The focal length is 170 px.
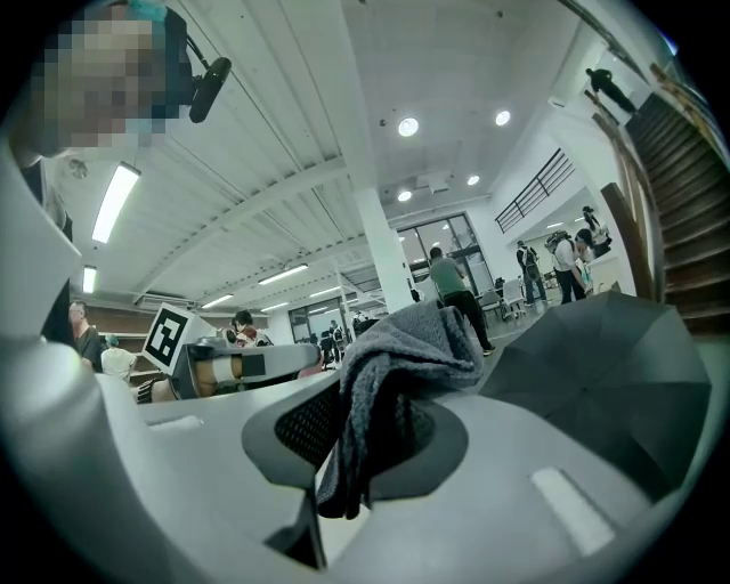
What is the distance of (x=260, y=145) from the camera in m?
1.159

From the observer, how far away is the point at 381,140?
392.7 centimetres

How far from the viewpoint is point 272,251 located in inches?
115.60

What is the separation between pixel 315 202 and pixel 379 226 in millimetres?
1093

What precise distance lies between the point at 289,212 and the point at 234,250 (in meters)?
1.246

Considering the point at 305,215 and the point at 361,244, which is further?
the point at 361,244

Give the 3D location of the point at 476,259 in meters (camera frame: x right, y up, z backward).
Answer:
(4.755, 1.183, -6.504)

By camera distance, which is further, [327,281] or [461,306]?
[327,281]

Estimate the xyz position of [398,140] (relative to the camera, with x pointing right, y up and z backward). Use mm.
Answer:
(1002, 4192, -4014)

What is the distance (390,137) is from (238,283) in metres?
5.497

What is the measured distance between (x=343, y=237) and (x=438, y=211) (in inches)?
214.41

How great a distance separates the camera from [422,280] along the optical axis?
6924 mm

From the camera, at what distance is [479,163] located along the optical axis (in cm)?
469.1

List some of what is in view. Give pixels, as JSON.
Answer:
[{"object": "umbrella", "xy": [622, 371]}, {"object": "cloth", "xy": [392, 375]}]

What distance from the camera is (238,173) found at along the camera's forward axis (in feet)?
4.375

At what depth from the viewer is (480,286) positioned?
6.264 metres

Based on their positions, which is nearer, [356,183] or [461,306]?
[356,183]

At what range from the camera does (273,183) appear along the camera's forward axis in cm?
161.0
